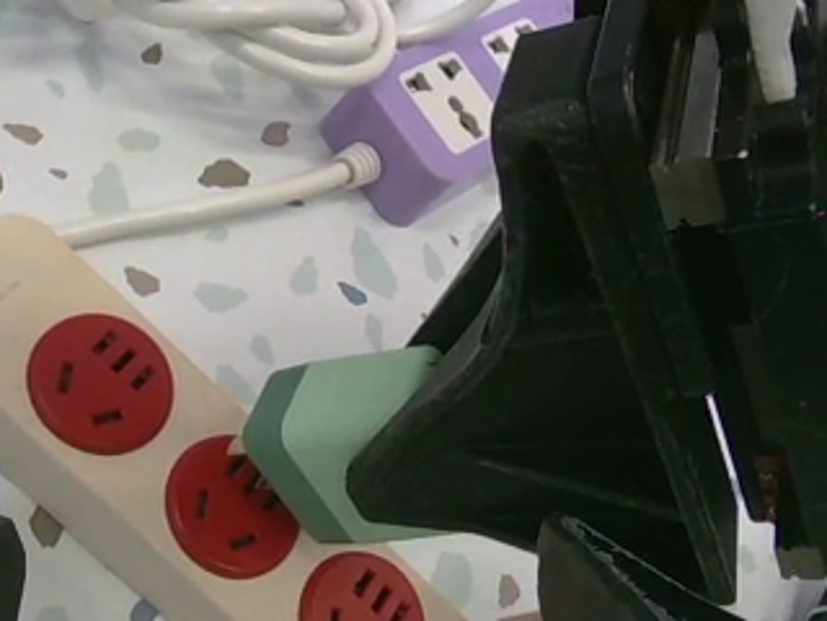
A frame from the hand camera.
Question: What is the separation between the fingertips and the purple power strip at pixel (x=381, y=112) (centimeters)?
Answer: 21.5

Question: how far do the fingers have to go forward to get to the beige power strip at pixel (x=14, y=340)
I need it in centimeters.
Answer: 8.6

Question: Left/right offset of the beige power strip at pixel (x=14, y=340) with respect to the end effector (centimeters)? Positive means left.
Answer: +6.7

